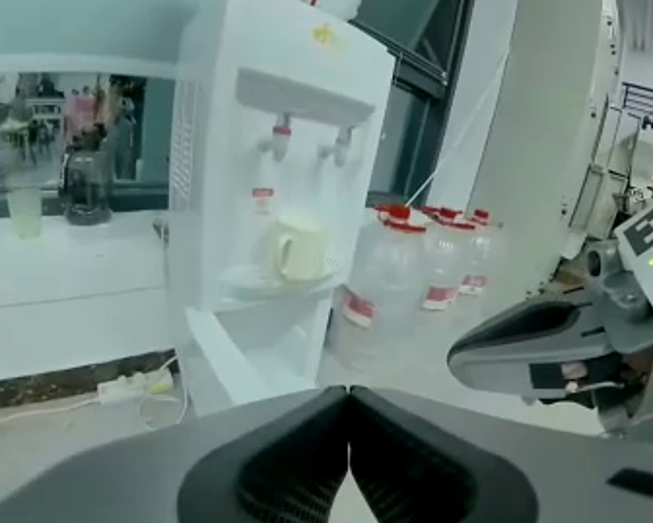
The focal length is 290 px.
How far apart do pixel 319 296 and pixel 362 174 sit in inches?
10.81

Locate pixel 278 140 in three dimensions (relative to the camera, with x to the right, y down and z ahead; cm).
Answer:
(-6.4, -15.7, 36.4)

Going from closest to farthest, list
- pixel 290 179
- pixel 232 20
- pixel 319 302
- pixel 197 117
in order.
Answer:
pixel 232 20 < pixel 197 117 < pixel 290 179 < pixel 319 302

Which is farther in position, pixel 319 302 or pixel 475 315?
pixel 475 315

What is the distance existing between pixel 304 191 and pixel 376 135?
163 millimetres

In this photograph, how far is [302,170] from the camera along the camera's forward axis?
461 mm

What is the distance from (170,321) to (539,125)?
1.57 m

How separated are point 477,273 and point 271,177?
1062 mm

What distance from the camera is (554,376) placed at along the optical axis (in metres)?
0.14

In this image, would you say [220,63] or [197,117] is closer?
[220,63]

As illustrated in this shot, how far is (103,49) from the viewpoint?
59.7 centimetres

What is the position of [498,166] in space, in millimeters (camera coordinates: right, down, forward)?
(814, -446, 1219)

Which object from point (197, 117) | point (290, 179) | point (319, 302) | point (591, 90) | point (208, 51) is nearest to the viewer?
point (208, 51)

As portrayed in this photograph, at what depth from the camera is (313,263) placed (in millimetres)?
446

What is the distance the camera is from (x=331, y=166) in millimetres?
491

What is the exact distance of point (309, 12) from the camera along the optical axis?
31.0 centimetres

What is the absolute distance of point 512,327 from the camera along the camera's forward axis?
20.0 centimetres

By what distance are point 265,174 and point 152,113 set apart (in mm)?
775

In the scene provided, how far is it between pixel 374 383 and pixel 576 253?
189.2cm

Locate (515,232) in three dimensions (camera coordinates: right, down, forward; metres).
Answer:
(0.869, -0.125, 1.196)

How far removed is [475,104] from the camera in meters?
1.25

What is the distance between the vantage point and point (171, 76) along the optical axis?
0.74 metres

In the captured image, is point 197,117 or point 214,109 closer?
point 214,109
